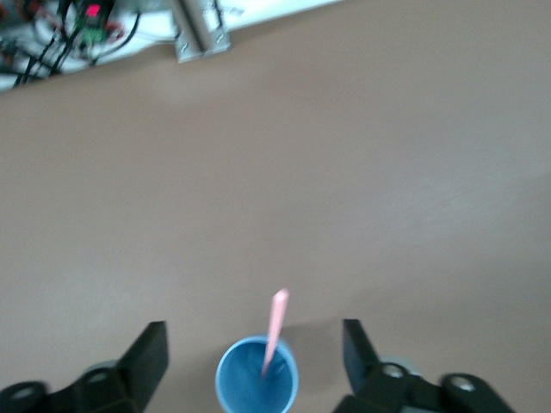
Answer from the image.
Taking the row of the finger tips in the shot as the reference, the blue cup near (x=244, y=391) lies below it.
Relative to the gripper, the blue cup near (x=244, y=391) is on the left.
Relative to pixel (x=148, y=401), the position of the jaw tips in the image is higher.
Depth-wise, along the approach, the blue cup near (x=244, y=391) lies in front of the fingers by 175 mm.
